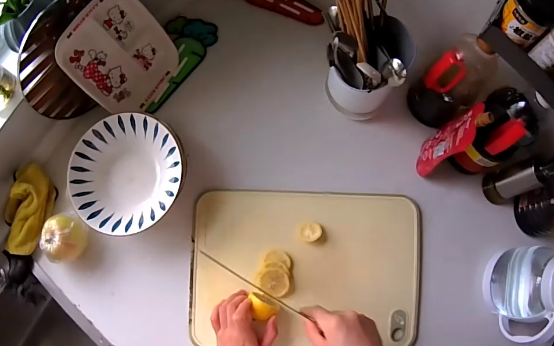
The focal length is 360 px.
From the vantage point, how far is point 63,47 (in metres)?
0.468

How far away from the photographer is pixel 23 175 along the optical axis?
0.537 meters

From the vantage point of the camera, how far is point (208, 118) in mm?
652

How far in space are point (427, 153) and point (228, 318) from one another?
43.5 cm

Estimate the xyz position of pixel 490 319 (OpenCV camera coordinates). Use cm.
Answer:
(40.2, 25.5, 53.6)

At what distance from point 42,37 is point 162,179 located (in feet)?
1.042

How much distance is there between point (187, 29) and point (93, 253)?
0.471 metres

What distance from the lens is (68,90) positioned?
1.812ft

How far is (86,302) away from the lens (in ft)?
1.829

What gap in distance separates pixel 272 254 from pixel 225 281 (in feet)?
0.294

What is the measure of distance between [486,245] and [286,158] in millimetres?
412

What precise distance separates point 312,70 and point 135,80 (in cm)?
34.2

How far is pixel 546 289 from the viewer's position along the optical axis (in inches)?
16.49

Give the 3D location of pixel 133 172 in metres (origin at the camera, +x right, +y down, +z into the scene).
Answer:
(-0.242, -0.005, 0.570)

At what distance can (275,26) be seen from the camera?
706 millimetres

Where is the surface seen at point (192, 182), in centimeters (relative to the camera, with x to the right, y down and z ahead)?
(-14.4, 1.5, 60.2)

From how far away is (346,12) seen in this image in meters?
0.504

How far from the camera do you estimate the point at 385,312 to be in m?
0.552
